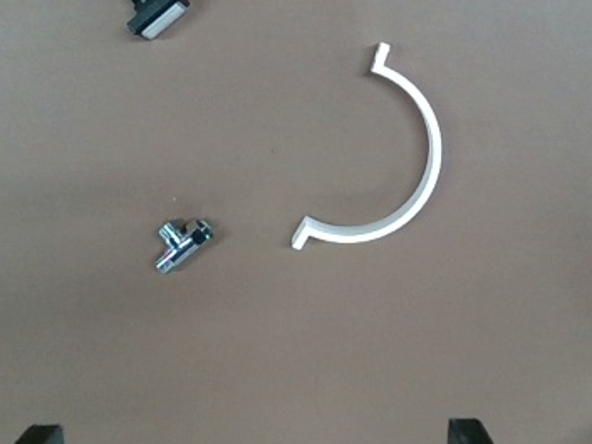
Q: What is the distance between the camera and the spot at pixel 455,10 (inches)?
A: About 21.7 inches from the camera.
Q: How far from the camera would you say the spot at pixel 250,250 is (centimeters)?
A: It's 61.2 centimeters away.
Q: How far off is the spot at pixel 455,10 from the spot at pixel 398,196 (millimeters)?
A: Just about 171 millimeters.
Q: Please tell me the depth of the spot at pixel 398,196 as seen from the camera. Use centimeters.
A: Approximately 59.7 centimeters.
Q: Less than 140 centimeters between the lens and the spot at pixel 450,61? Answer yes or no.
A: yes
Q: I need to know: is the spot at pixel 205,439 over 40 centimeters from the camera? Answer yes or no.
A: yes
